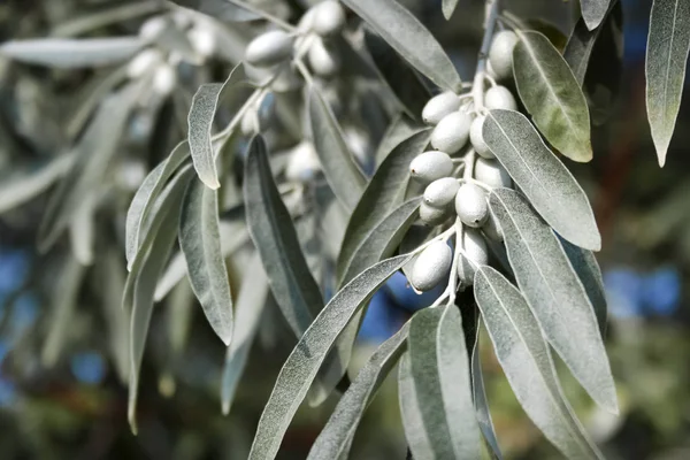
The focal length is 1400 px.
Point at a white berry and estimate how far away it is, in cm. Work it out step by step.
Location: (431, 266)
Opposite edges: (416, 289), (446, 244)
Size in the image = √((446 − 416)² + (289 − 244)²) = 54 px
Real size ≈ 1.1 cm
Distance from the camera = focal length × real size / size in the image = 1400 × 1.1 / 54 = 28.5 cm
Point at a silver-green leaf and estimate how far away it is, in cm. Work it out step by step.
Location: (556, 294)
Opposite edges: (500, 189), (615, 412)
Size in the image = √((615 − 500)² + (412 − 189)²) = 251 px
Real size ≈ 5.1 cm
Distance from the camera = focal length × real size / size in the image = 1400 × 5.1 / 251 = 28.4 cm
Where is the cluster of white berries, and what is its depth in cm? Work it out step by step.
Location: (474, 178)
Opposite edges: (437, 284), (497, 33)
Size in the image = √((497 − 437)² + (284 − 33)²) = 258 px
Real size ≈ 5.6 cm
Distance from the camera = focal length × real size / size in the image = 1400 × 5.6 / 258 = 30.4 cm
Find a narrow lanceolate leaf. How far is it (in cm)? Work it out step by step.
Location: (148, 282)
Opposite edges: (132, 429), (190, 169)
Size in the image = √((190 − 132)² + (429 − 169)²) = 266 px
Real size ≈ 6.5 cm
Distance from the camera = focal length × real size / size in the image = 1400 × 6.5 / 266 = 34.2 cm
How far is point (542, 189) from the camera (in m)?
0.294
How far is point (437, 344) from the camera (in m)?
0.275
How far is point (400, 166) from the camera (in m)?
0.329
